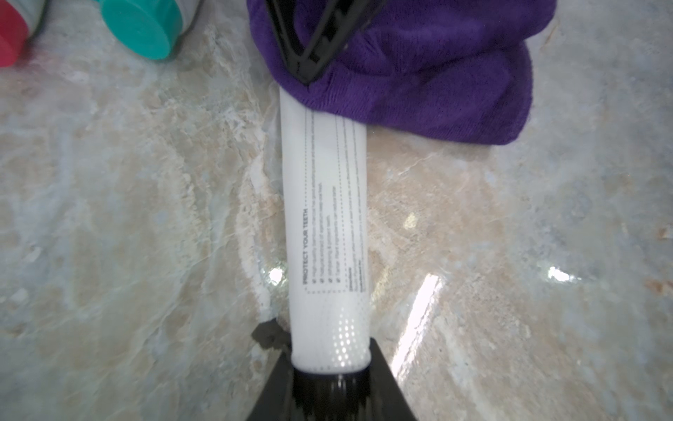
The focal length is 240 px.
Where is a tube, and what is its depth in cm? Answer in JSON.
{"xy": [323, 139], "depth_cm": 11.0}
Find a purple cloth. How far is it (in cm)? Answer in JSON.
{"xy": [433, 73], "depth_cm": 11.9}
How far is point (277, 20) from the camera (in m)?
0.10
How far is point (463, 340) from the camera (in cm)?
10.5
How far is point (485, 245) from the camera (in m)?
0.12
